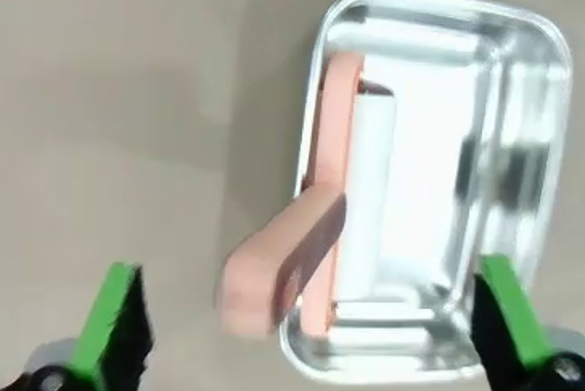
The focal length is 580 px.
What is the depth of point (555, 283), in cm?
34.3
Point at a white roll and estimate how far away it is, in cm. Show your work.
Pixel: (375, 107)
Opposite edges: (353, 300), (377, 92)
Apparent size = sqrt((377 - 353)^2 + (300 - 92)^2) = 209 px
Real size: about 9.9 cm
Depth = focal length * real size / apparent size = 580 * 9.9 / 209 = 27.5 cm
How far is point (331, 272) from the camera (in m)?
0.252
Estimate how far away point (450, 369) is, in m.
0.274
